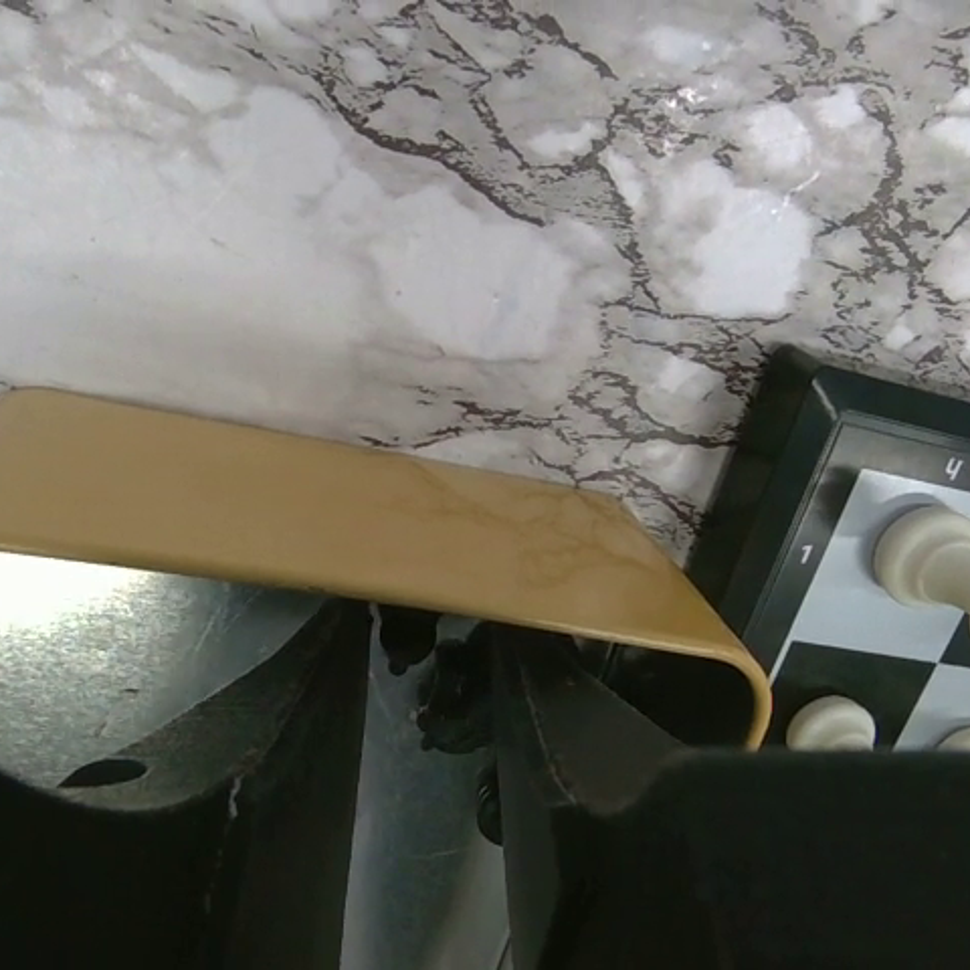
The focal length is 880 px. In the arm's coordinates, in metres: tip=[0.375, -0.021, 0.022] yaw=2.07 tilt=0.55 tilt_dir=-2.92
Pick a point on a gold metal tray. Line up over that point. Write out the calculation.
Gold metal tray: pixel (213, 506)
Going straight down, the gripper lands at: (428, 605)
Offset right in the image ≈ -0.030 m
Offset up in the image ≈ 0.031 m
Image right, in the arm's axes = (cos(yaw), sin(yaw)) = (cos(2.07), sin(2.07)) = (-0.479, 0.878)
Image up, in the arm's axes = (-sin(yaw), cos(yaw)) = (-0.878, -0.479)
Move = offset right * image right + offset up * image up = -0.030 * (-0.479, 0.878) + 0.031 * (-0.878, -0.479) = (-0.013, -0.041) m
Goal = tip + move = (0.375, -0.021) + (-0.013, -0.041) = (0.362, -0.062) m
Distance to move = sqrt((-0.013)^2 + (-0.041)^2) = 0.043 m
Lined up to begin with (within 0.02 m)? 0.043 >= 0.02, so no
